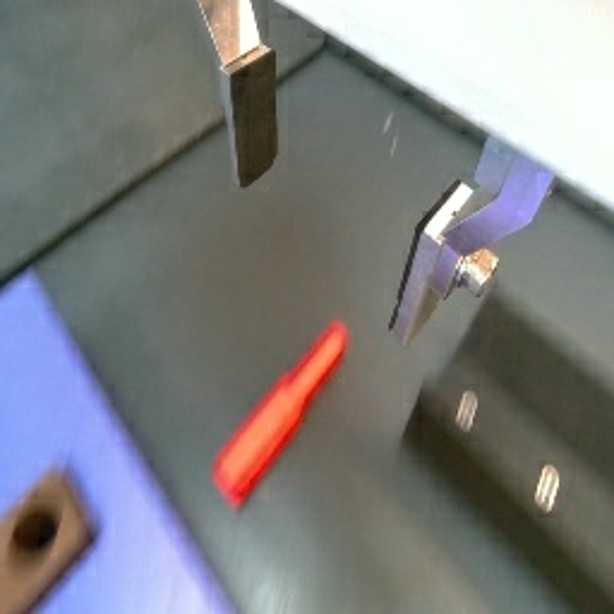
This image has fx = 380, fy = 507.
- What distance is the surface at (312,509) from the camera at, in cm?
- It's about 21.4 cm away.
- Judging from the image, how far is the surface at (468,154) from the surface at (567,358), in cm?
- Just about 19.0 cm.
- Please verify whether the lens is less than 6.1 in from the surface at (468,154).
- Nope
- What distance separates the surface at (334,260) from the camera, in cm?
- It's roughly 29.6 cm from the lens.
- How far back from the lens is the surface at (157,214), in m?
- 0.321 m from the camera.
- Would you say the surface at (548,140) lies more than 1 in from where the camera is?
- Yep
